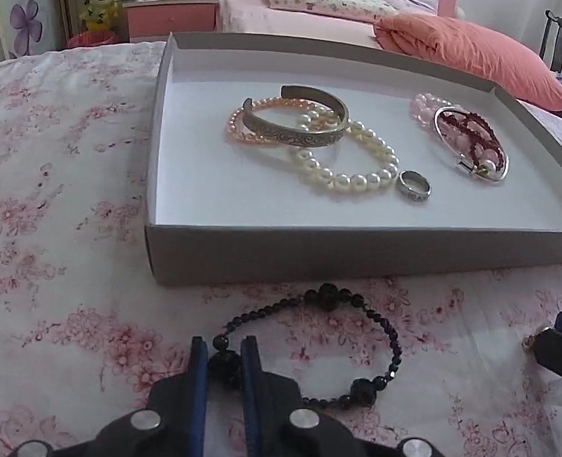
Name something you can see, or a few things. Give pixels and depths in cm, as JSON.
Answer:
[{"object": "tray", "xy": [344, 251], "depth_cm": 13.8}]

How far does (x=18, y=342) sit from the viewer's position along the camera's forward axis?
109mm

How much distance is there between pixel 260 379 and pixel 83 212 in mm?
122

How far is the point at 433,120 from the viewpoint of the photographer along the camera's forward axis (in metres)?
0.259

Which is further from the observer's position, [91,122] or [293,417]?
[91,122]

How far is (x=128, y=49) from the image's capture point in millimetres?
304

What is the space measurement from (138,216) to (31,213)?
0.058 meters

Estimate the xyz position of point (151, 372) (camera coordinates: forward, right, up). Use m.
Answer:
(0.115, -0.044, -0.050)

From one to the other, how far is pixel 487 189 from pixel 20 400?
0.287 meters

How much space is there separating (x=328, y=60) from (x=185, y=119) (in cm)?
14.0

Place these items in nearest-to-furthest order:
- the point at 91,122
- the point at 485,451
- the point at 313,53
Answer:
the point at 485,451
the point at 91,122
the point at 313,53

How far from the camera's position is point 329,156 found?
0.703ft

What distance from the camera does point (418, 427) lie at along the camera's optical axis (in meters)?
0.117

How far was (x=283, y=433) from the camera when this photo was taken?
74mm

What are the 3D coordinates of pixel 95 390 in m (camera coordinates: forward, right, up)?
(0.106, -0.063, -0.055)

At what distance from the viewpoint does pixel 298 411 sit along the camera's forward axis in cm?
7.9

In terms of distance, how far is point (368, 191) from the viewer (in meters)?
0.200

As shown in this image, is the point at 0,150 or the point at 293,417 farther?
the point at 0,150
